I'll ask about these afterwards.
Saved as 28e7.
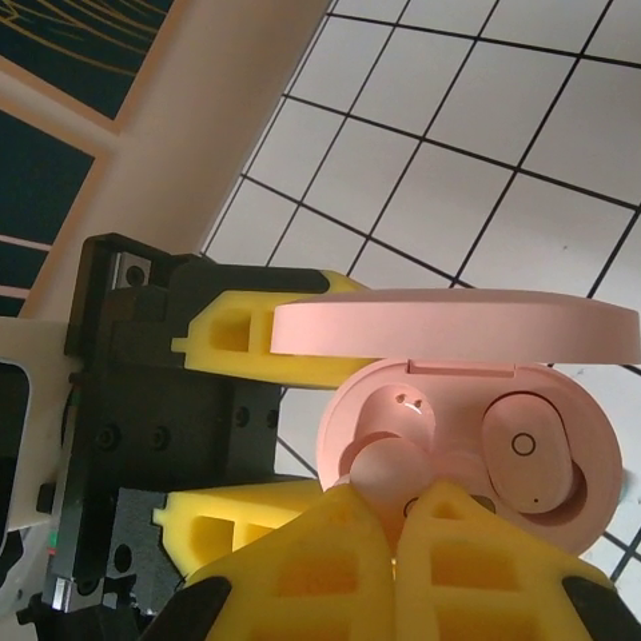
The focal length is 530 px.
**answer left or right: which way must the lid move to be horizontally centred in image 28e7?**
left

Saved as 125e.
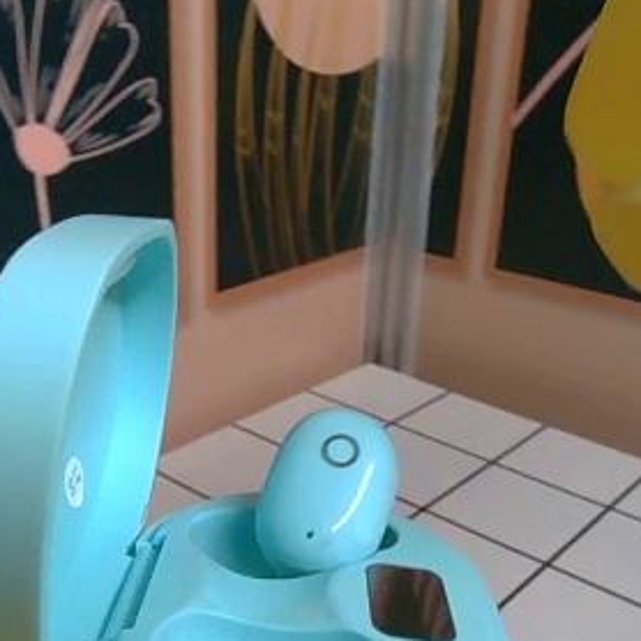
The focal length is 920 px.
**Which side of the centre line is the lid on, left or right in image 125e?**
left

